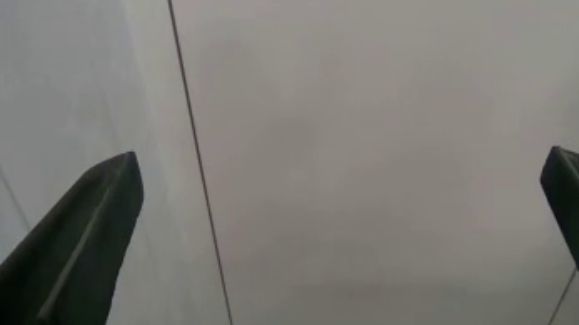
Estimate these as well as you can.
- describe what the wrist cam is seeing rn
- The view is mostly a plain, pale grey surface with thin dark lines running across it, like seams between panels. Two dark gripper fingers poke in from the left and right edges. Nothing is being held between them.
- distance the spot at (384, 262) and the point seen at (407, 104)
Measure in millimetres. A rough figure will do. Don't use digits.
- two hundred ten millimetres
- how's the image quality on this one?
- It's dim and a bit soft, with flat, low-contrast lighting.
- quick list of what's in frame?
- two dark gripper fingers, pale surface, thin dark lines
